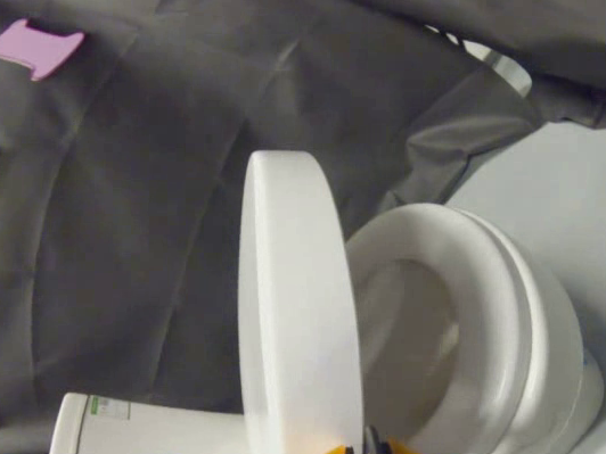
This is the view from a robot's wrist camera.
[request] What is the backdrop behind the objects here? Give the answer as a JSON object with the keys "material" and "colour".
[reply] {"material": "creased fabric or sheeting", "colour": "dark grey"}
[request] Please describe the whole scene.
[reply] A white toilet is seen from above and at an angle, with its lid raised and the seat resting on the bowl. Creased dark grey sheeting fills much of the view behind it, with a flat purple piece near the top left corner. The orange tips of a gripper just show at the bottom edge.
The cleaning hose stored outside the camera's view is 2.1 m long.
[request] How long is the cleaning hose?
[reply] The cleaning hose is 2.1 m long.
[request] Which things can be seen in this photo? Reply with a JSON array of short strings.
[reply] ["white toilet with a seat", "raised white toilet lid", "white cistern with a small label", "dark grey fabric sheet", "flat purple piece", "orange gripper tips"]
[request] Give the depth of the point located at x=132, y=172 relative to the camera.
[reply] About 83.8 centimetres.
